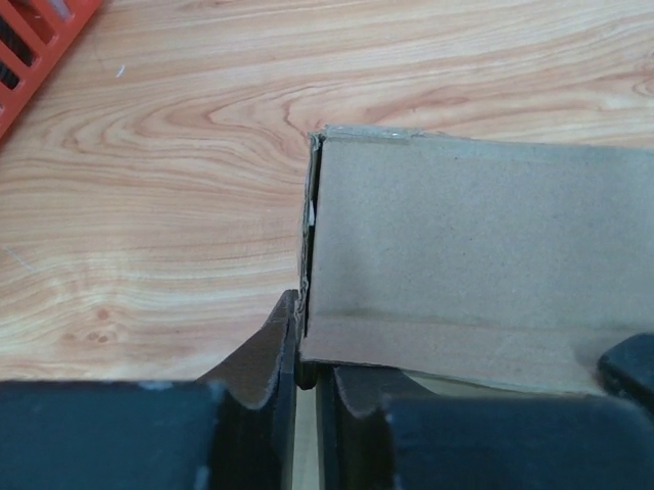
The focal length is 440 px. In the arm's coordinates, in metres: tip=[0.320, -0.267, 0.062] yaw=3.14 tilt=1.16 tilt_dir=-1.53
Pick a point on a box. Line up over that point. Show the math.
Box: at (500, 254)
Spot straight below the gripper: (316, 318)
Gap right in the image ≈ 0.045 m
Gap up in the image ≈ 0.000 m
Image right, in the arm's axes = (cos(yaw), sin(yaw)) = (cos(3.14), sin(3.14)) = (-1.000, 0.002)
Image up, in the arm's axes = (-sin(yaw), cos(yaw)) = (-0.002, -1.000)
Move = gap right × image right + gap up × image up = 0.045 × (-1.000, 0.002) + 0.000 × (-0.002, -1.000) = (-0.045, 0.000) m
Target = tip + move = (0.320, -0.267) + (-0.045, 0.000) = (0.275, -0.267) m
Length of the move = √((-0.045)² + 0.000²) = 0.045 m
Lined up already (within 0.02 m)? 0.045 ≥ 0.02, so no
